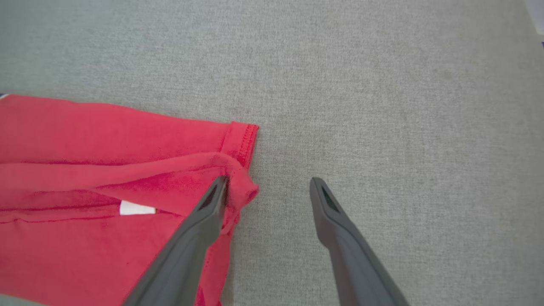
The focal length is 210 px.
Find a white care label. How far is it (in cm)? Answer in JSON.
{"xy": [129, 208], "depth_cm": 13.4}
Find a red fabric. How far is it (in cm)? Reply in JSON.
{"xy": [91, 155], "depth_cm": 13.7}
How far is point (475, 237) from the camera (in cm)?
13.1
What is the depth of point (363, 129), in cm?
14.8
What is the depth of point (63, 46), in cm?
17.5
